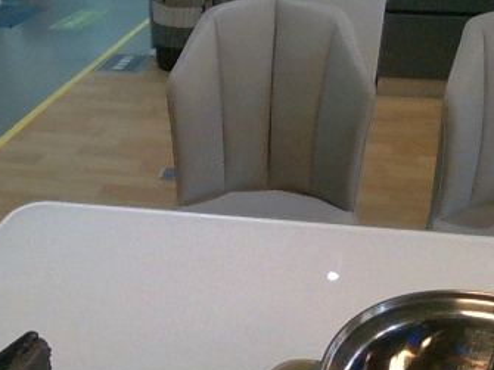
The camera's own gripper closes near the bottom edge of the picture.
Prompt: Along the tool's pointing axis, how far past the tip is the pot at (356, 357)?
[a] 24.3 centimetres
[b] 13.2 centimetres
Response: a

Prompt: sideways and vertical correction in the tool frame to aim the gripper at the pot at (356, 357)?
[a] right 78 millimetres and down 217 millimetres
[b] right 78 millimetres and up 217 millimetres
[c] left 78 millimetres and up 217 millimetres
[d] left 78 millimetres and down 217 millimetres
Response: a

